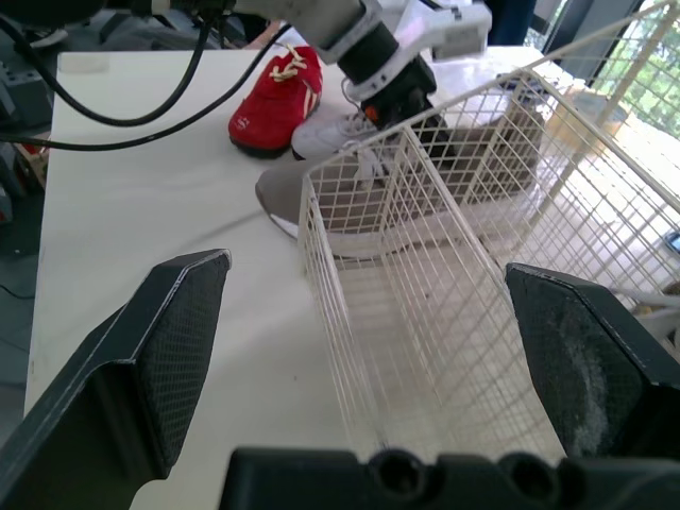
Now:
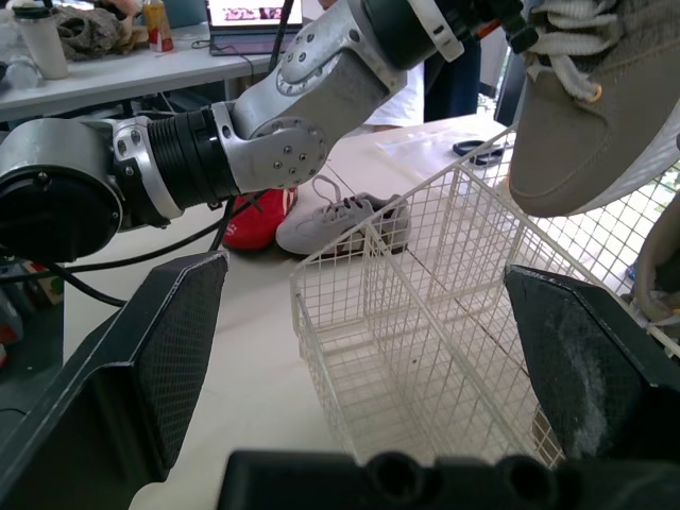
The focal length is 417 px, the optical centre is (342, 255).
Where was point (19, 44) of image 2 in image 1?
out of view
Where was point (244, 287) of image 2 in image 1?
[252, 185]
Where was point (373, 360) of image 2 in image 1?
[383, 286]
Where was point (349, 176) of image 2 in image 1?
hidden
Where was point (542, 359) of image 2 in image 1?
on the gripper
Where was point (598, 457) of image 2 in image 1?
on the gripper
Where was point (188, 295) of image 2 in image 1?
on the gripper
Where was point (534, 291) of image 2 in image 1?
on the gripper
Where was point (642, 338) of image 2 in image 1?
on the gripper
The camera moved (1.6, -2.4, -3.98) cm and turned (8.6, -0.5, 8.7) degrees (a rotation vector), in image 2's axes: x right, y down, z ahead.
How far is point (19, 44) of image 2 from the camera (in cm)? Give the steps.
Match in image 1: out of view, so can't triangulate
Estimated depth ≈ 94.0 cm
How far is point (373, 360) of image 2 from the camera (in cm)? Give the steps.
Match in image 1: (383, 286)
Lens distortion: small
Corrected for the turn = (383, 286) rotated by (-8.6, 0.5, -8.7) degrees = (397, 343)
Disparity in x = 397 - 373 = 24 px
Pixels from centre = 397 - 342 = 55 px
Depth = (focal length · move right - pixels from centre · move ahead) / disparity = (417 · 1.6 - 55 · (-3.98)) / 24 = (667.2 - (-218.9)) / 24 = 886.1 / 24 = 36.9 cm
